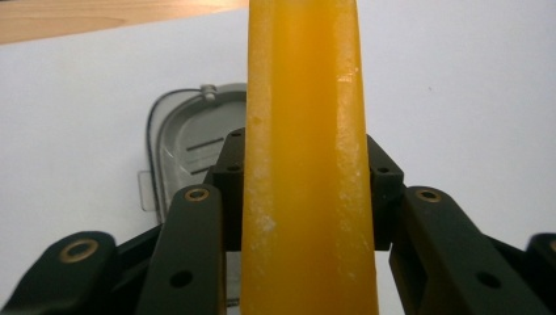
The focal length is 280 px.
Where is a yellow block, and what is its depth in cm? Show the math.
Position in the image: (307, 247)
Edges: (245, 157), (366, 157)
Size in pixels = 366 − 245 = 121 px
Actual size ≈ 3.2 cm
Depth = focal length × actual size / size in pixels = 280 × 3.2 / 121 = 7.4 cm
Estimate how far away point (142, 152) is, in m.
0.20
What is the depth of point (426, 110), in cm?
25.9
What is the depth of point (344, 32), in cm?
8.2
